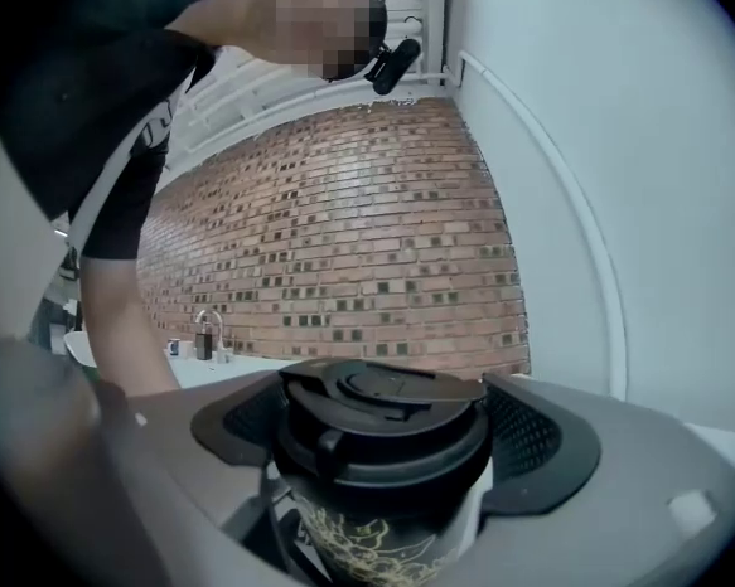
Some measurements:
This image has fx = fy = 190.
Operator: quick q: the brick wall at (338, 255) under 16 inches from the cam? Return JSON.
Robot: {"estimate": false}
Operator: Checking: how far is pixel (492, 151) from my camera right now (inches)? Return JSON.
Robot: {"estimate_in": 25.6}
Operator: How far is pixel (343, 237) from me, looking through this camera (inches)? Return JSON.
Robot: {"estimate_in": 31.9}
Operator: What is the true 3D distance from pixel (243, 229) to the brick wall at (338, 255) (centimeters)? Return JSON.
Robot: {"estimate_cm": 61.9}
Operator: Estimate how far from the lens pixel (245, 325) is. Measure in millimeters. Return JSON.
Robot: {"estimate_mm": 844}
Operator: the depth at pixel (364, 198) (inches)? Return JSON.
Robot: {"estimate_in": 32.5}
